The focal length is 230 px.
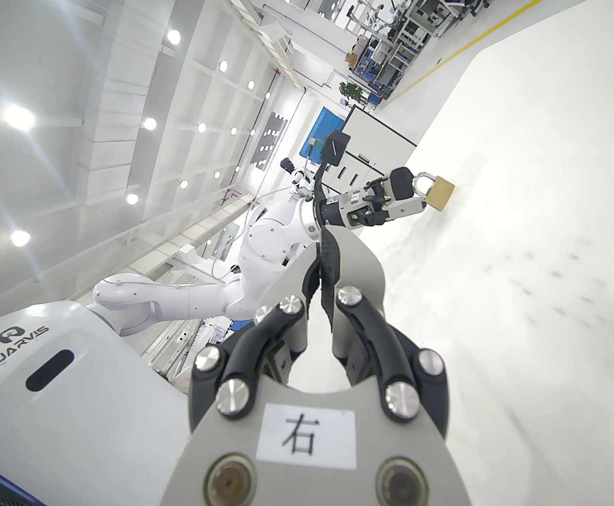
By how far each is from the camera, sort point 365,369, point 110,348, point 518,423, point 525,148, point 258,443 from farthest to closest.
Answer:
point 110,348 > point 525,148 > point 518,423 > point 365,369 > point 258,443

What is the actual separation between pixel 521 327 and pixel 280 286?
0.176 metres

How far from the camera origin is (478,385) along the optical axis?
0.160m

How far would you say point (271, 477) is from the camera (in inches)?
1.65

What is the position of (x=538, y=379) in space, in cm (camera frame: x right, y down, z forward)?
(14.2, 8.6, 12.6)

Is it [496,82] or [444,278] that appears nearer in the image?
[444,278]

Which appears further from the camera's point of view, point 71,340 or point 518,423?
point 71,340

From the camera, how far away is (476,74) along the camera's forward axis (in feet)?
1.380

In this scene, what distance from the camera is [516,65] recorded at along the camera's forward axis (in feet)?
0.997

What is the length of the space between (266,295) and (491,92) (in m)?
0.468

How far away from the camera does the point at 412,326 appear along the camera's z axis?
26.3cm

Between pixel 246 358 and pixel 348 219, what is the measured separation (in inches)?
11.71

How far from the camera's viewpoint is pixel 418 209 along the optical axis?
0.328m

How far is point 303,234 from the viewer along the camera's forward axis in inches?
14.90

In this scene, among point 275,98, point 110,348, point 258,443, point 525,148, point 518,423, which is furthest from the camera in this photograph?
point 275,98

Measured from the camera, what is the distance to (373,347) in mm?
69

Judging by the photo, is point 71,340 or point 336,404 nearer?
point 336,404

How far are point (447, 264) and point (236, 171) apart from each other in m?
6.534

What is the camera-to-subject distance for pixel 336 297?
0.089m

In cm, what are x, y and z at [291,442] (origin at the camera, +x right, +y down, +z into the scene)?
(-0.3, 4.4, 4.7)

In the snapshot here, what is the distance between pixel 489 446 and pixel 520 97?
37.3 cm

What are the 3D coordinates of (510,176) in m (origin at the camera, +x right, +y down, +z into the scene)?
(0.214, -0.066, 0.229)

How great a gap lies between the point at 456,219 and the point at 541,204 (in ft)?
0.328
